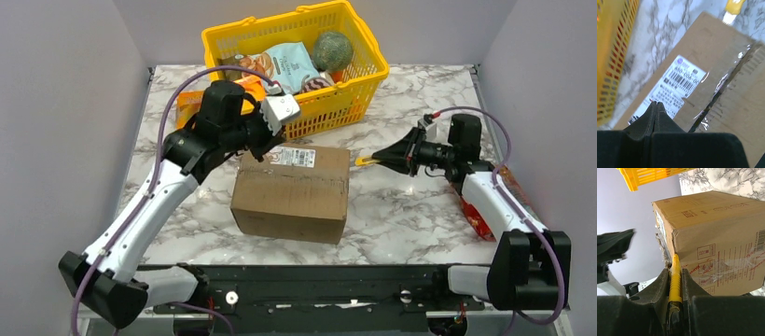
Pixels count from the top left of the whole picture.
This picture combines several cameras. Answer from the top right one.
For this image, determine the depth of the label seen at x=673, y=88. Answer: Close to 21.9 centimeters.
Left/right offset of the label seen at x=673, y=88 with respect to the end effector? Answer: 2.1 centimeters to the right, approximately.
